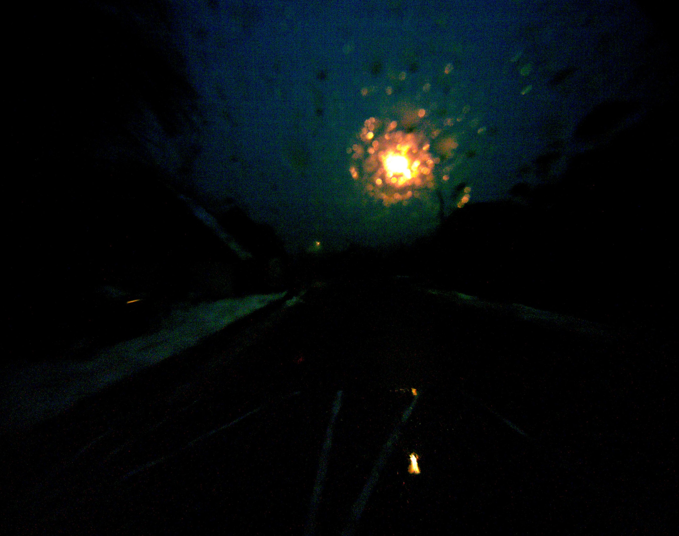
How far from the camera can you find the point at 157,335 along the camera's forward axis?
551 cm

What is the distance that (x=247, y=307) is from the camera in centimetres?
981

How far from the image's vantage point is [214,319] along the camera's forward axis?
24.4ft

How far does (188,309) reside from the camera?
35.1 feet

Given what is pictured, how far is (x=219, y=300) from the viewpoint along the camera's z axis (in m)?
14.4

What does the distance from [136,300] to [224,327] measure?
2.05 meters

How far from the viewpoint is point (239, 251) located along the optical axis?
15929 millimetres

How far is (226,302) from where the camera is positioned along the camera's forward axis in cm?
1286

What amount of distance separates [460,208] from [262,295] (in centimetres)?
3303

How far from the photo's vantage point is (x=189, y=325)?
664 cm

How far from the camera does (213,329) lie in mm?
6148

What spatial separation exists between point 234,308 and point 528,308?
1097 cm

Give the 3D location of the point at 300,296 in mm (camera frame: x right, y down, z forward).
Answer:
(-2616, 1645, 15341)

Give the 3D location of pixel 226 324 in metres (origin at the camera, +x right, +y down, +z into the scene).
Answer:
(-3.24, 1.53, 6.77)

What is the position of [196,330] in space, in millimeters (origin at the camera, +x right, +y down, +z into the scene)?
(-3663, 1530, 6070)
